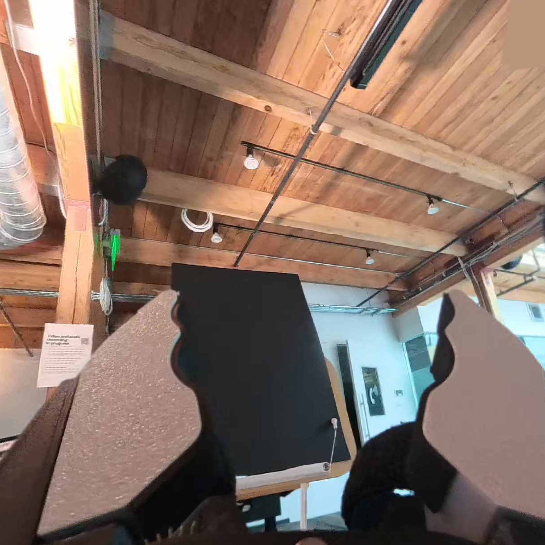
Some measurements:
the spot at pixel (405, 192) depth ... 161.8 inches
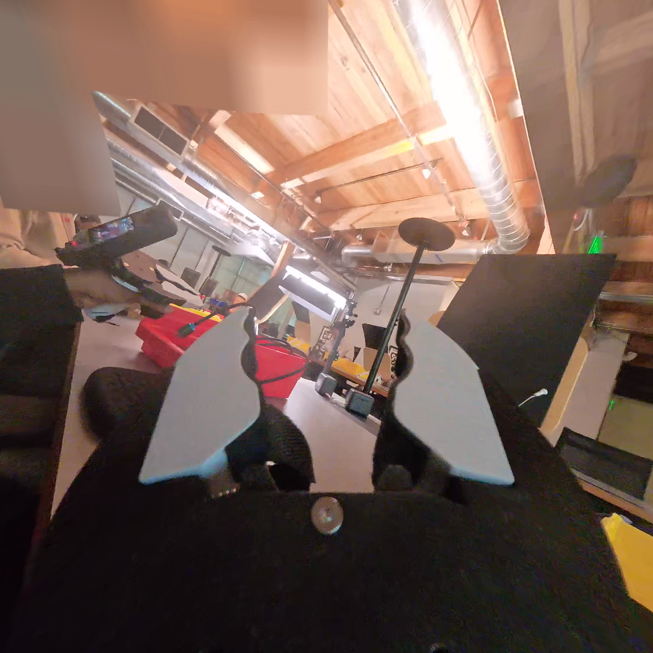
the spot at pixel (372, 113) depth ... 119.4 inches
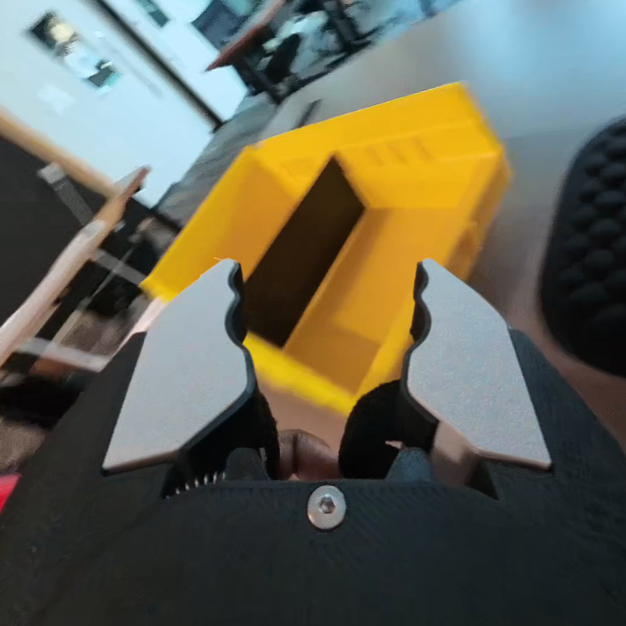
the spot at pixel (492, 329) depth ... 3.4 inches
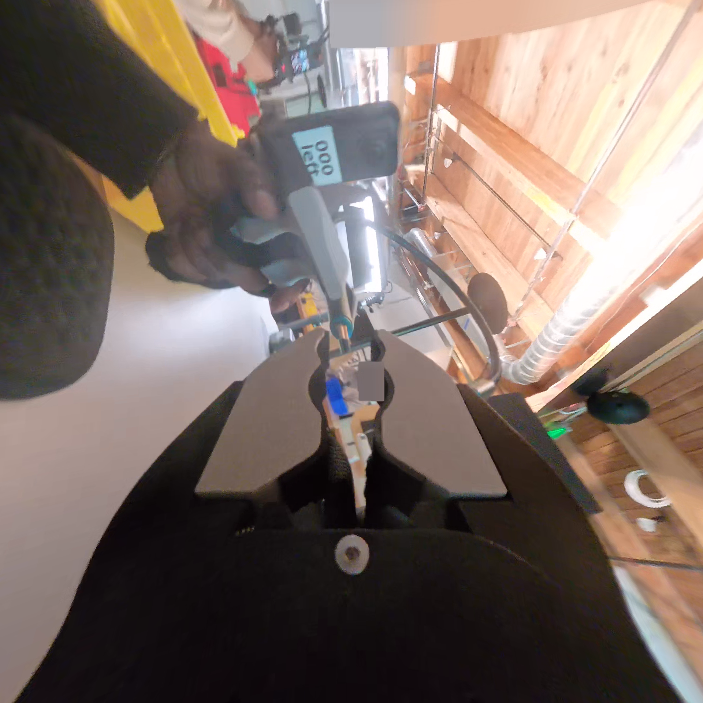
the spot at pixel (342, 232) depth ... 33.9 inches
